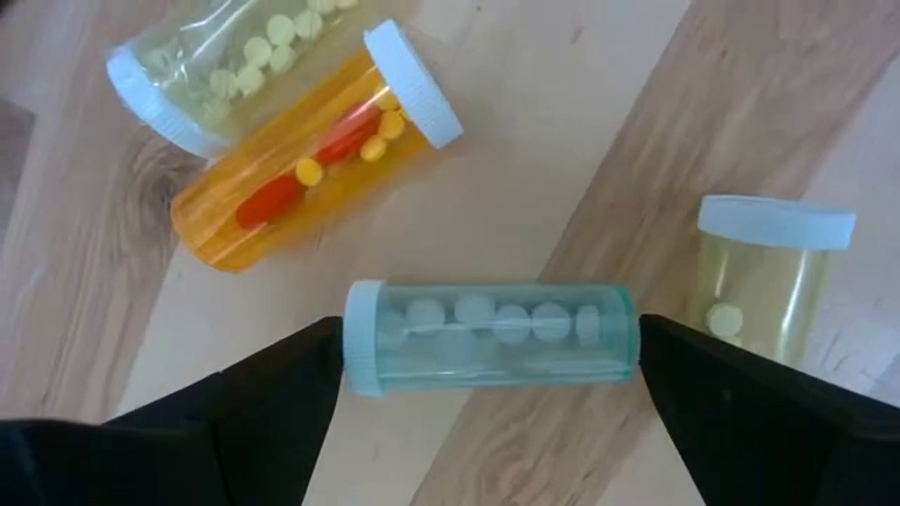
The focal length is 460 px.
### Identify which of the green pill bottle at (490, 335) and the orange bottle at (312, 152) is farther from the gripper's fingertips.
orange bottle

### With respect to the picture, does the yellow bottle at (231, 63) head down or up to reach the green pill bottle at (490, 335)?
down

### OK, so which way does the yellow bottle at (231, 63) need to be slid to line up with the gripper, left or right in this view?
right

